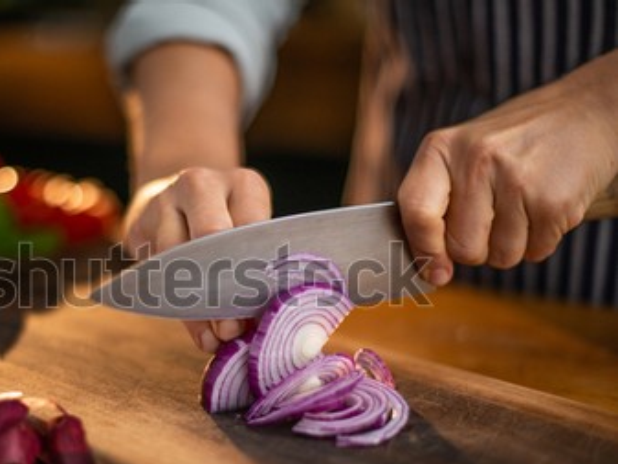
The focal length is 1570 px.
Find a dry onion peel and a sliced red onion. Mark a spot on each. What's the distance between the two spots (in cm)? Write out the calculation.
Dry onion peel: at (2, 441), depth ~ 81.8 cm
Sliced red onion: at (305, 365), depth ~ 89.2 cm
Offset in the image plane ~ 16.6 cm
Depth offset = 89.2 - 81.8 = 7.4 cm
Straight-line distance = sqrt(offset in the image plane**2 + depth offset**2) = sqrt(16.6**2 + 7.4**2) = 18.2 cm
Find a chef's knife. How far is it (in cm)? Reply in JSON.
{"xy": [250, 257], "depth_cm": 90.9}
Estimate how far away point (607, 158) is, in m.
0.91
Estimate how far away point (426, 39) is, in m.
1.16
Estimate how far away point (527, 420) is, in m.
0.88
